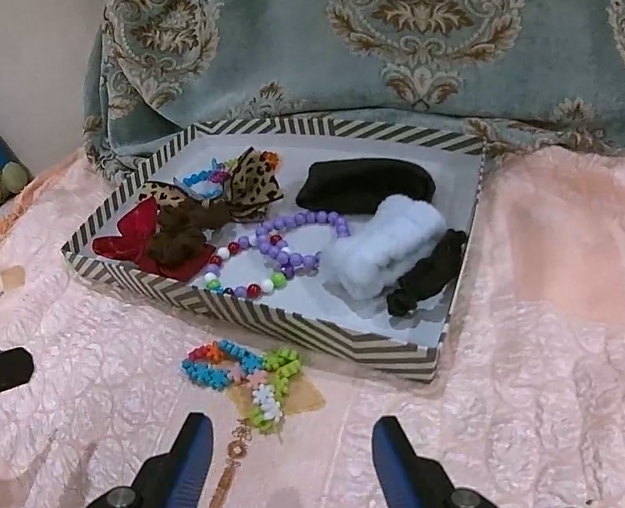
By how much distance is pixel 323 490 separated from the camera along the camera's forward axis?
0.505 ft

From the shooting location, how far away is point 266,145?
1.322ft

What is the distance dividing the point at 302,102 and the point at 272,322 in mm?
274

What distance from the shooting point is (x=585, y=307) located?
205 mm

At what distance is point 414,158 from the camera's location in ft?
1.117

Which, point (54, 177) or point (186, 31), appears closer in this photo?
point (186, 31)

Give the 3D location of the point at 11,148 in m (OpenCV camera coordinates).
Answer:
(-0.659, -0.275, 0.651)

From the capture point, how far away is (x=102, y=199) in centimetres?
44.1

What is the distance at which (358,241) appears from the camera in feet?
0.753

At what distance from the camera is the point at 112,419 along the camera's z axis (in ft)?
0.651

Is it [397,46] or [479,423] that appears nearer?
[479,423]

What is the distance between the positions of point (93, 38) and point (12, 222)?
1.078ft

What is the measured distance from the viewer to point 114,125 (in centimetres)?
46.0

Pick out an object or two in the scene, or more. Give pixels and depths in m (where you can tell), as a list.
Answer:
- gold drop earring (231,461): 0.172 m
- chevron-striped box (306,329): 0.201 m
- multicoloured bead bracelet (237,366)
- pink quilted cloth (589,398): 0.160 m
- purple bead bracelet (294,247)
- teal patterned blanket (432,21): 0.332 m

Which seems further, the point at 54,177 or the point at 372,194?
the point at 54,177

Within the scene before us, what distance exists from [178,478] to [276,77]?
0.417m

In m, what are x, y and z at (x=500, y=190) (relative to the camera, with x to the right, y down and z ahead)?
(0.165, -0.062, 0.310)

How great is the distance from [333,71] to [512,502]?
39.6cm
